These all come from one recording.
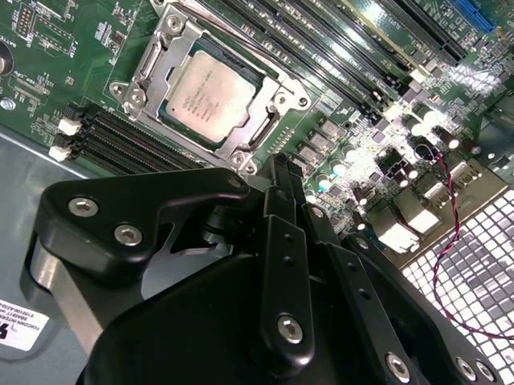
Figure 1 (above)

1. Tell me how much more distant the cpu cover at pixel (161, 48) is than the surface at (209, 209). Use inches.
2.4 inches.
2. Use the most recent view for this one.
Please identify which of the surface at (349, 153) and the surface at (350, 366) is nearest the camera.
The surface at (350, 366).
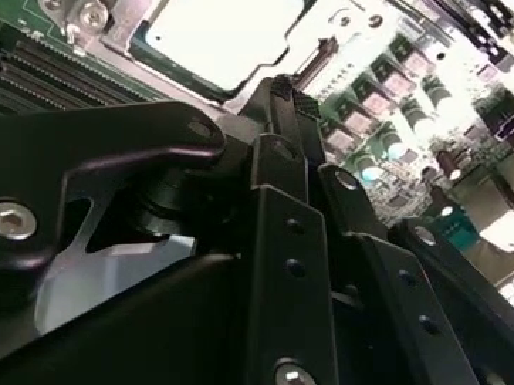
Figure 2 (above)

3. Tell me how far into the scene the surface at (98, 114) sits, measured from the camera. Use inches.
3.9 inches.
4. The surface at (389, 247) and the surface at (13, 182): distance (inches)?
2.5 inches.
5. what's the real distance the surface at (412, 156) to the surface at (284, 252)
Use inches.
6.6 inches.
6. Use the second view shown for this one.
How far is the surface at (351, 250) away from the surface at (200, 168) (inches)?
1.3 inches.
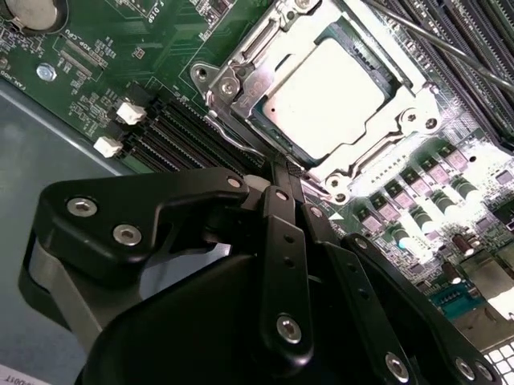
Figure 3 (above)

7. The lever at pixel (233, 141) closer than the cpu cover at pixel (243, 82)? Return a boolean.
False
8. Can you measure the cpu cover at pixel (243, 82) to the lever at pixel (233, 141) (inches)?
1.2 inches.
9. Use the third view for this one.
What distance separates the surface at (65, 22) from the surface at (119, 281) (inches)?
4.7 inches.
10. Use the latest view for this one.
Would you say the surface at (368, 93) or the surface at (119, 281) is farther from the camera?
The surface at (368, 93).
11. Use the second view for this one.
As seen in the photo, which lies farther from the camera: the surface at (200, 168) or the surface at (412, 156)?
The surface at (412, 156).
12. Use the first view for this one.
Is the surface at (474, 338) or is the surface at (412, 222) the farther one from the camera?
The surface at (412, 222).
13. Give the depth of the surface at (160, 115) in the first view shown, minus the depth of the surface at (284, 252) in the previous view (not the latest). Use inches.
4.0 inches.
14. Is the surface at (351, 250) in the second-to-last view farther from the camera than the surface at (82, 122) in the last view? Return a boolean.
False
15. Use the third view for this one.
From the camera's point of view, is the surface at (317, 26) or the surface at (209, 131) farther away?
The surface at (209, 131).
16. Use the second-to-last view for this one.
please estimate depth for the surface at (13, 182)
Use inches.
3.1 inches.
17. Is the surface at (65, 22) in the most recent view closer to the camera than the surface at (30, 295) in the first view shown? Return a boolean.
False
